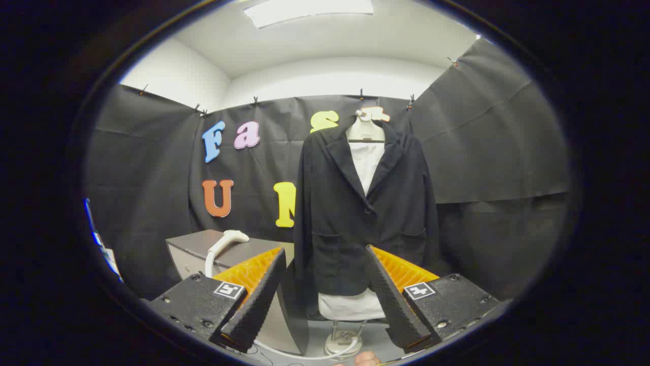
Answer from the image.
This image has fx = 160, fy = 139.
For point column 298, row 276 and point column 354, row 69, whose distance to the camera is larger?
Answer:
Point column 354, row 69.
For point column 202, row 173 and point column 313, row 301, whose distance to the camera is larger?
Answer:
Point column 202, row 173.
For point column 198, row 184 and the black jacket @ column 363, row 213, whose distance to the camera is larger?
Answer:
Point column 198, row 184.
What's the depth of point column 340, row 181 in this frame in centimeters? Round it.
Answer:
Approximately 47 cm.
